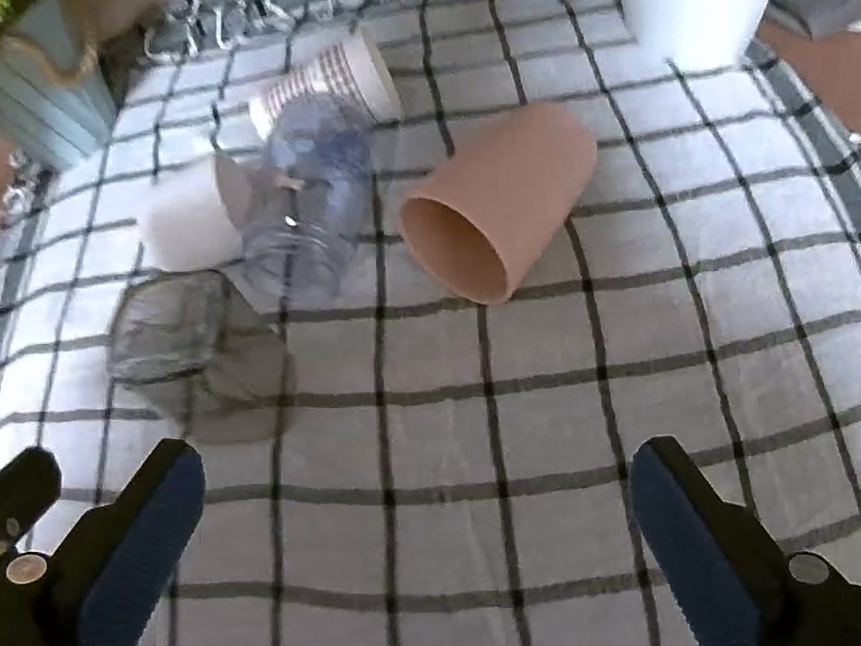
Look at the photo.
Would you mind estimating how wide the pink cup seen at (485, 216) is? 6 cm.
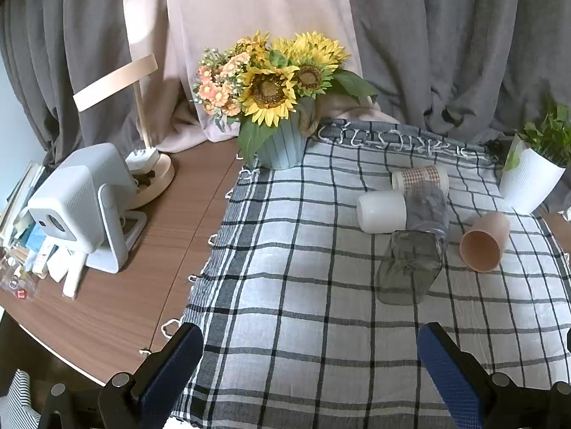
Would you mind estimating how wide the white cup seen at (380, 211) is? 7 cm.
